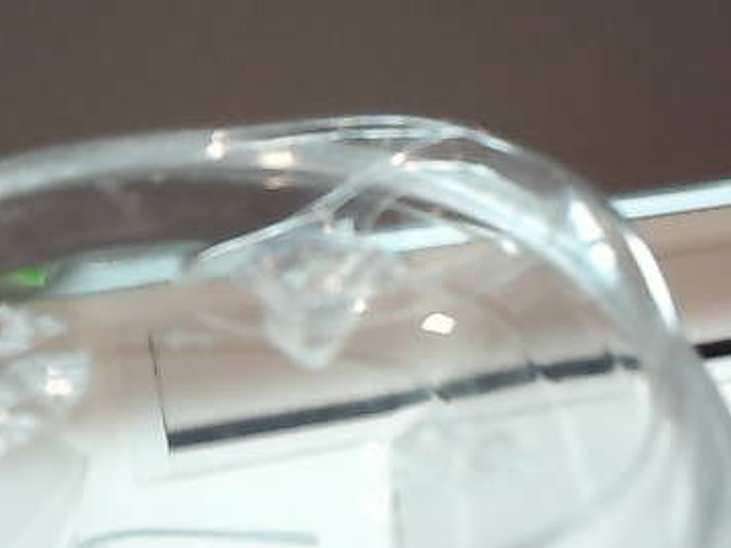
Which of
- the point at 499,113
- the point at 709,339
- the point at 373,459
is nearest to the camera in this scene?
the point at 373,459

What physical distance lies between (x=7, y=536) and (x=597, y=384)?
216 mm

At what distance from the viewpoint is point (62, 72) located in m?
0.395

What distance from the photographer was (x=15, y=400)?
32.0cm

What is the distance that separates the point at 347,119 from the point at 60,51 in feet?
0.449

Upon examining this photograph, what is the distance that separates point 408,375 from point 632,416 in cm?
8.1

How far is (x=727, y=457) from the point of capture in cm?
33.9

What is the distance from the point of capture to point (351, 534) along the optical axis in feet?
0.971

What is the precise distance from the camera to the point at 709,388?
374 millimetres

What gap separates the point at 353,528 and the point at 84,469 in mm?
93

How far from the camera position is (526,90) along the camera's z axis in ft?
1.539

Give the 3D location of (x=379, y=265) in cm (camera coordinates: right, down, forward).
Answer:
(0.6, -0.3, 38.3)

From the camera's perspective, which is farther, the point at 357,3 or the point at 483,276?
the point at 357,3

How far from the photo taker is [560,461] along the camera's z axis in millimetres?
322

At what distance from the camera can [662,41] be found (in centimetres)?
47.8

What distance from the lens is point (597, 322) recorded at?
1.256 feet

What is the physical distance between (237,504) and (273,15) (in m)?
0.220

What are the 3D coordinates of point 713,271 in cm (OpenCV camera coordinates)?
(17.3, -0.1, 47.8)

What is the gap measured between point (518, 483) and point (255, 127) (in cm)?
21.1

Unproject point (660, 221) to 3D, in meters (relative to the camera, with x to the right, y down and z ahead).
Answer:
(0.164, -0.030, 0.531)

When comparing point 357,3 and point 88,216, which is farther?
point 357,3

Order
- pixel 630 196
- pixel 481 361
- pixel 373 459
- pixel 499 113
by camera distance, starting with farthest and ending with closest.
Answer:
pixel 630 196 → pixel 499 113 → pixel 481 361 → pixel 373 459

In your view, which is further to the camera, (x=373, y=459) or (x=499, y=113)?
(x=499, y=113)
